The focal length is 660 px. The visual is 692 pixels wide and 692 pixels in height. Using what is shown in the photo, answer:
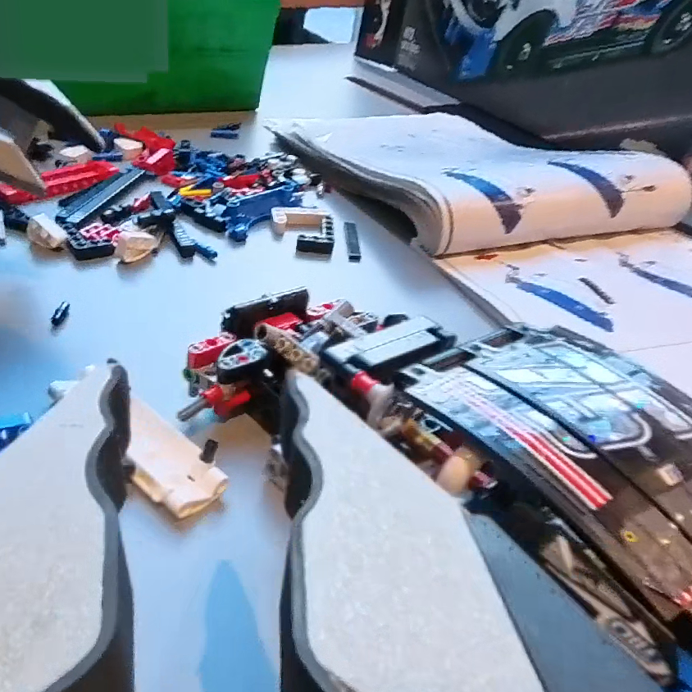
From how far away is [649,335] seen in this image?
15.42 inches

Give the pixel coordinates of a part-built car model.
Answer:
[553, 454]

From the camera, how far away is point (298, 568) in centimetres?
8.3

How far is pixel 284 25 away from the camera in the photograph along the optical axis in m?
0.94

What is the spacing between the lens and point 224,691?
174mm

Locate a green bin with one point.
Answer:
(211, 29)

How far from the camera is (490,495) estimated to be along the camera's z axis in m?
0.20

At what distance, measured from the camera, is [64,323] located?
1.023 feet

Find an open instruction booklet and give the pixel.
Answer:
(503,182)
